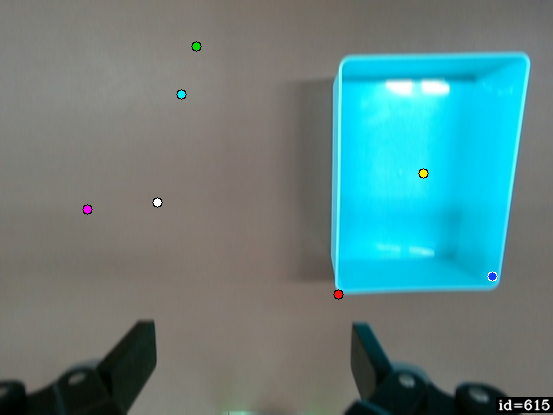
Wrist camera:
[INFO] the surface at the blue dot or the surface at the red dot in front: surface at the blue dot
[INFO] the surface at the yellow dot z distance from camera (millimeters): 549
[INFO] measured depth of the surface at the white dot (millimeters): 556
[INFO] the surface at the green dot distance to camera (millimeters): 503
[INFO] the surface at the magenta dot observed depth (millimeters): 557
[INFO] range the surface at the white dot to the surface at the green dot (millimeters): 254
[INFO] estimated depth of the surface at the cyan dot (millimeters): 518
